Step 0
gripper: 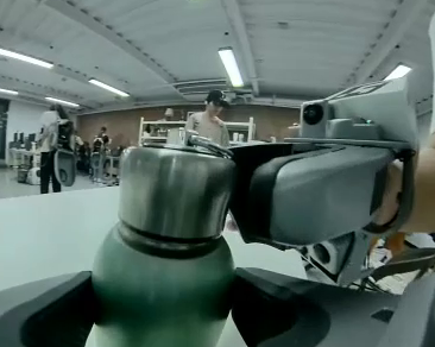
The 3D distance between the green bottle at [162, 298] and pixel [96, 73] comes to 5.06 m.
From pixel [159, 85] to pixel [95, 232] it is 4.93 m.
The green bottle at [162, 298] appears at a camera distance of 0.07 m.
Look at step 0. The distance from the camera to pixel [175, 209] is 0.07 m.
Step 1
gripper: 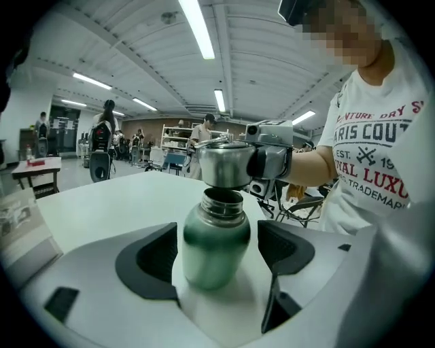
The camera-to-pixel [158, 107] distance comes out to 3.83 m.
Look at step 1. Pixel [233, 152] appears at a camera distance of 0.07 m.
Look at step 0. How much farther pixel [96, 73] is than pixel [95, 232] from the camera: 3.17 m.
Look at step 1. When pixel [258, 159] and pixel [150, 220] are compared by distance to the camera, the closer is pixel [258, 159].
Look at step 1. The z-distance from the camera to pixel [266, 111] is 3.39 m.
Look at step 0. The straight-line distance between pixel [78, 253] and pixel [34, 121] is 6.33 m.
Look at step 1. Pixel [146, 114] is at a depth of 4.17 m.
